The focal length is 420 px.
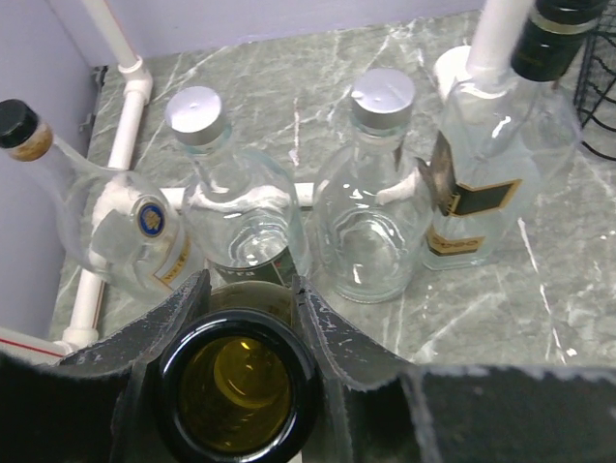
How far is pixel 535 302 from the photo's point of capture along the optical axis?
0.405 m

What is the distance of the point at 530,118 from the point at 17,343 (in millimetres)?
389

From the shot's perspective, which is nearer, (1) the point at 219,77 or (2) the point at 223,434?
(2) the point at 223,434

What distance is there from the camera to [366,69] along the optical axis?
552 mm

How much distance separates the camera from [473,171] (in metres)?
0.276

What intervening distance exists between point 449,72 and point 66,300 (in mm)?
444

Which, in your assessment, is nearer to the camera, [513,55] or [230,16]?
[513,55]

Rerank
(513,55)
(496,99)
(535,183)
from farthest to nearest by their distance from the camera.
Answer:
1. (535,183)
2. (496,99)
3. (513,55)

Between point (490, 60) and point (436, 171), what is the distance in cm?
8.4

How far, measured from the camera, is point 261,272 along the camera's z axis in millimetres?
336

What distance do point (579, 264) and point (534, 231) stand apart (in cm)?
4.9

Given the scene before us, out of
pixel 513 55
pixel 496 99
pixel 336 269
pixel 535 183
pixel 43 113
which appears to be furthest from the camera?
pixel 43 113

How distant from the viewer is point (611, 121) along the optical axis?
483mm

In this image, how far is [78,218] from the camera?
11.16 inches

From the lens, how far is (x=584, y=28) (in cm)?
20.1

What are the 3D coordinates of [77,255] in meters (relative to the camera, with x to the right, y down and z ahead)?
(-0.176, 0.018, 0.304)

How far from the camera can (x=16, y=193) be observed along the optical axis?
17.10 inches

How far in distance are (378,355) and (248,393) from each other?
0.142 ft

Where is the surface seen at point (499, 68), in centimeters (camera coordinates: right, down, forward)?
(12.3, -10.6, 28.1)

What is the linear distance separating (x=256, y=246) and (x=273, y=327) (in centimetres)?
22.2

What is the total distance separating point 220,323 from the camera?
0.094 m

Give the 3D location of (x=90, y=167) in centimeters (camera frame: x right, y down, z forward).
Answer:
(-15.2, -4.5, 27.8)

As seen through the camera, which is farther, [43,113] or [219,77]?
[219,77]
